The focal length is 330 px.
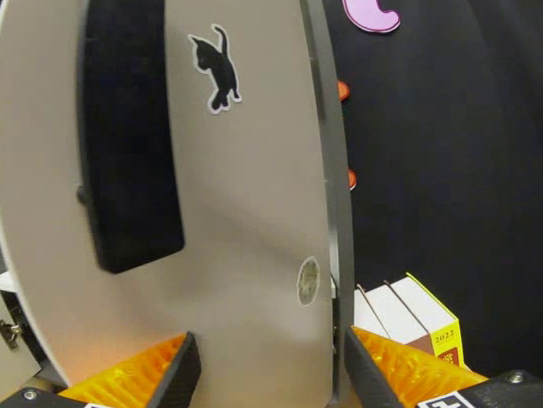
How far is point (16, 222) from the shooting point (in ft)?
0.267

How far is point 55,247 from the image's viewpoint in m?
0.094

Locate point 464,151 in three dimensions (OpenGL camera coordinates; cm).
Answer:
(51.5, 14.9, -72.5)

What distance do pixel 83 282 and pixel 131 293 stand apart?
2.4 centimetres

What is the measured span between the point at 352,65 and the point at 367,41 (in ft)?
0.322

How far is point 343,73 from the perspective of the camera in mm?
721

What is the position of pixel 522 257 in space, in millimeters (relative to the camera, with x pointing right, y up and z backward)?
(735, -191, -710)

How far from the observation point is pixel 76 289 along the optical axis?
101 mm

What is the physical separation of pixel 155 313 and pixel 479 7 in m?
1.178

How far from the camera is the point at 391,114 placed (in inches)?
28.65

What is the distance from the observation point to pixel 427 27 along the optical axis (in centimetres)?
70.0

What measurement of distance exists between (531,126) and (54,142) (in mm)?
1003

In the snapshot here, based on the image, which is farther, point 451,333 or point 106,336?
point 451,333

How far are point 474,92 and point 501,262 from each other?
21.76 inches

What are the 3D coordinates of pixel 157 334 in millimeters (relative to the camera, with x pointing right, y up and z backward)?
(-53, -71, -133)

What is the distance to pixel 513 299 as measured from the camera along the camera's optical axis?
2.406 ft

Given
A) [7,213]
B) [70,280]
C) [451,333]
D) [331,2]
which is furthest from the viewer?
[331,2]

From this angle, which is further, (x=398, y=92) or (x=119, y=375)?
(x=398, y=92)

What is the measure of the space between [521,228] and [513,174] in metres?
0.176

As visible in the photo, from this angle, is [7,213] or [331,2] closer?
[7,213]

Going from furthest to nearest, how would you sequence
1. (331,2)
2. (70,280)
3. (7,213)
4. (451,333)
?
(331,2) > (451,333) > (70,280) > (7,213)

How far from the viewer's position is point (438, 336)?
319mm

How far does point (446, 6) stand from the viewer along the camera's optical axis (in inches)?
27.08
